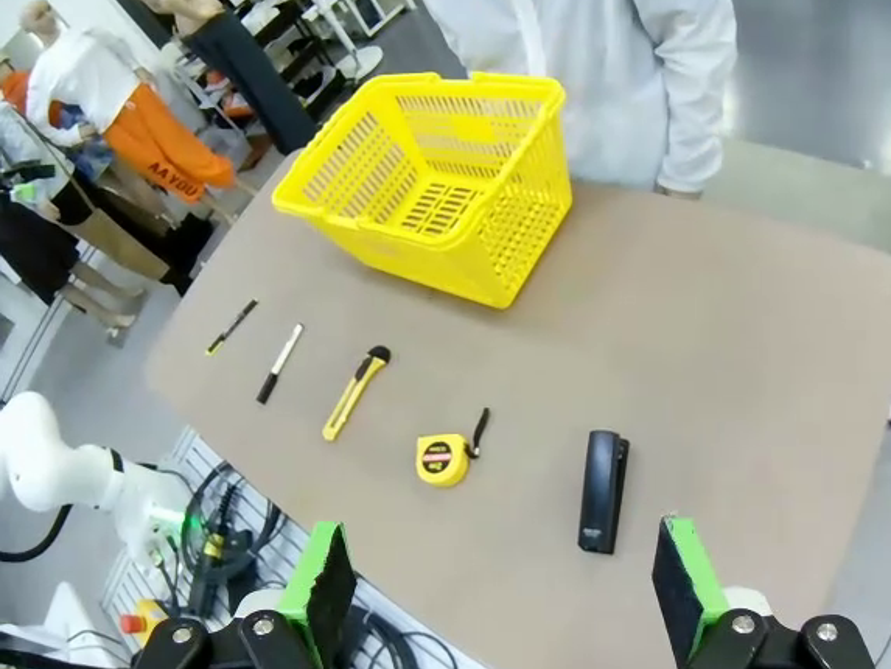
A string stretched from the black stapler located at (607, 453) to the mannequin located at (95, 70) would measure 2657 mm.
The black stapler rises 53 mm from the table.
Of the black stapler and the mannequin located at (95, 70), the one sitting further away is the mannequin.
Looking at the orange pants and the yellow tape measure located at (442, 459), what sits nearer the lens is the yellow tape measure.
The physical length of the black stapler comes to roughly 113 mm.
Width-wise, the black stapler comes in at 36 mm.
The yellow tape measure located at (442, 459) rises 24 mm from the table.
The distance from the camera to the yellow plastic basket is 846 mm.
